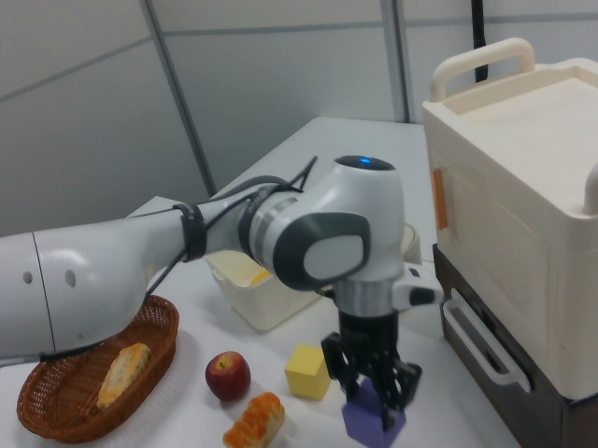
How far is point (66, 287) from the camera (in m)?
0.47
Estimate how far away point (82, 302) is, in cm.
47.3
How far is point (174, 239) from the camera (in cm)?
62.2
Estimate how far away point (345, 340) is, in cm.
69.6
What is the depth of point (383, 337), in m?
0.68
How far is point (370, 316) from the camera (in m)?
0.69
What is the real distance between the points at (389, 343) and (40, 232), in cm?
40.8
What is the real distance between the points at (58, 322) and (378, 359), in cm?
39.0
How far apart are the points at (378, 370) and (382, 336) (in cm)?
5.8
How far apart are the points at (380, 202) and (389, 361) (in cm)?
21.2
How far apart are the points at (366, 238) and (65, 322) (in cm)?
30.4
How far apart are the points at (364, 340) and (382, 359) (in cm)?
4.4
